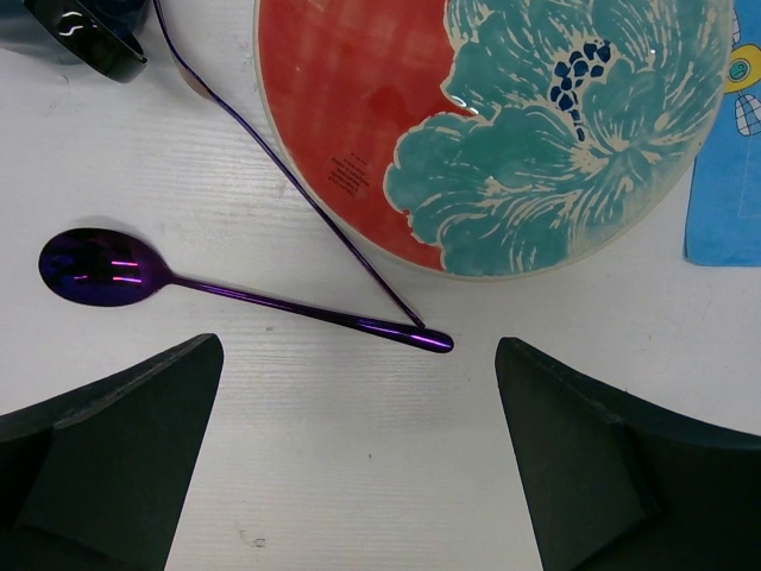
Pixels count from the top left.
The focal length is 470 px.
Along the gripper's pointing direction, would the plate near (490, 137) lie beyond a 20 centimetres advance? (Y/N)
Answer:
N
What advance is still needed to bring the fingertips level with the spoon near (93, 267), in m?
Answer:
0.064 metres
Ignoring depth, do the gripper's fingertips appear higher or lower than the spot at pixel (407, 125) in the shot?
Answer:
lower
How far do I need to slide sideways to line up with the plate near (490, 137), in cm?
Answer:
6.1 centimetres to the right
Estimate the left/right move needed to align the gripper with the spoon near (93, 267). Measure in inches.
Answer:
5.0 inches to the left
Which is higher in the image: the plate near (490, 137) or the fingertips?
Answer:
the plate near (490, 137)
